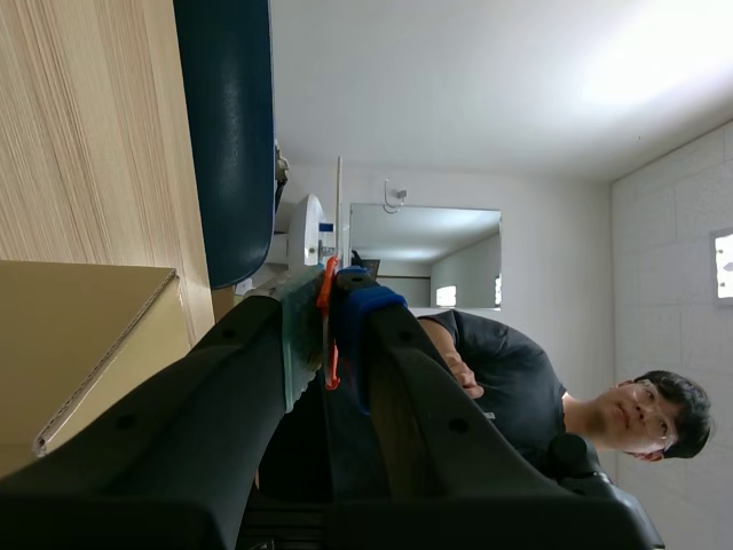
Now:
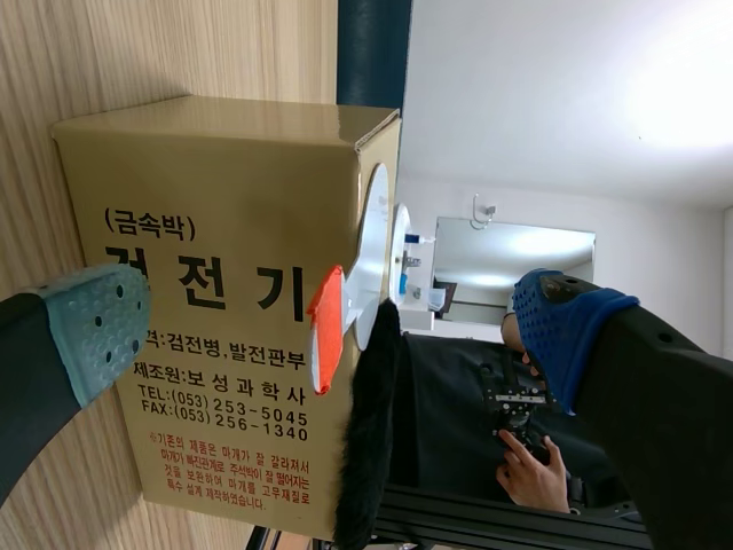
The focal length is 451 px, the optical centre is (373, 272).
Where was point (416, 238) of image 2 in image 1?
[330, 227]
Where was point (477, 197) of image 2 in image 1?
[387, 182]
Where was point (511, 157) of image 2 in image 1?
[417, 141]
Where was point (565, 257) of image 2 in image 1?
[475, 231]
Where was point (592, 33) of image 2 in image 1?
[479, 25]
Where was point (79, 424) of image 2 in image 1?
out of view
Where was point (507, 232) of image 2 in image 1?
[419, 213]
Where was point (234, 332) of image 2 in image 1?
out of view
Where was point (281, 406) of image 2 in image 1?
out of view
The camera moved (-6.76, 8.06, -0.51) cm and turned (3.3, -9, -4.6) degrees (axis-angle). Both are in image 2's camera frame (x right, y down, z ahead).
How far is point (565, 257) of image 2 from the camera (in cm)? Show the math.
Same point in image 1: (475, 231)
Lens distortion: small
Without the rotation = (475, 231) rotated by (-3.3, 9, 4.6) degrees = (554, 267)
Parallax in x = 554 - 565 = -11 px
Pixels from centre = 554 - 373 = 181 px
Depth = (focal length × move right - pixels from centre × move ahead) / parallax = (451 × (-6.76) - 181 × (-0.51)) / (-11) = (-3048.76 - (-92.31)) / (-11) = -2956.45 / (-11) = 268.8 cm
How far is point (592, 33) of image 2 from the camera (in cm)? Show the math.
Same point in image 1: (479, 25)
Lens distortion: small
Without the rotation = (479, 25) rotated by (-3.3, 9, 4.6) degrees = (572, 58)
Parallax in y = 58 - 33 = 25 px
Pixels from centre = 58 - 272 = -214 px
Depth = (focal length × move down - pixels from centre × move ahead) / parallax = (451 × 8.06 - (-214) × (-0.51)) / 25 = (3635.06 - 109.14) / 25 = 3525.92 / 25 = 141.0 cm
